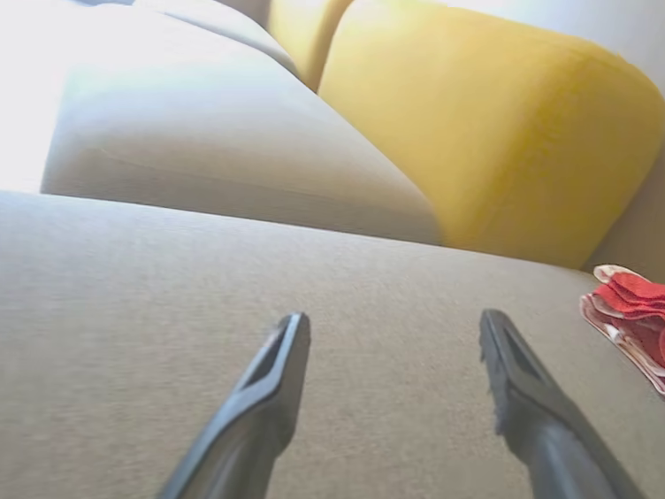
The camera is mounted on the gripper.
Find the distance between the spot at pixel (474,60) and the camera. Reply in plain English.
83.2 cm or so.
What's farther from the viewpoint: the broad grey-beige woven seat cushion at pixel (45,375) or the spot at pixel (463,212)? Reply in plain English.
It's the spot at pixel (463,212).
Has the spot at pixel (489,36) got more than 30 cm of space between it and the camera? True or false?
True
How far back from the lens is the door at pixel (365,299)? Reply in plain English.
This image doesn't seem to have a door in it.
